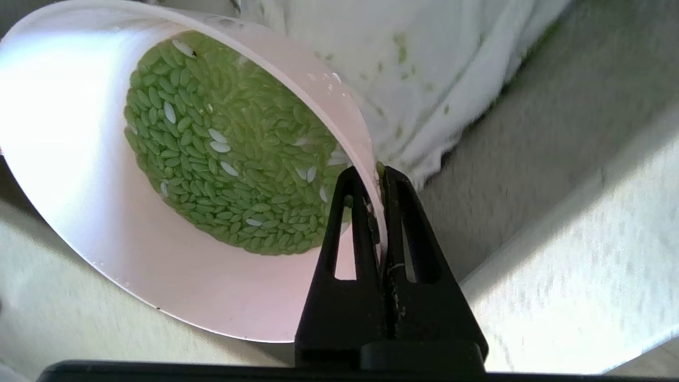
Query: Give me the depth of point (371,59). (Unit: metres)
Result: 0.362
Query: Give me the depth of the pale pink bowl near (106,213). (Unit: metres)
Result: 0.166
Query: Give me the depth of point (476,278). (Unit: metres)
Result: 0.232
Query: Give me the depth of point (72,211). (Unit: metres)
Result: 0.156
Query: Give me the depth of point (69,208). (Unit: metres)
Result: 0.155
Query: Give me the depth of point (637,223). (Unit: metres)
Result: 0.180
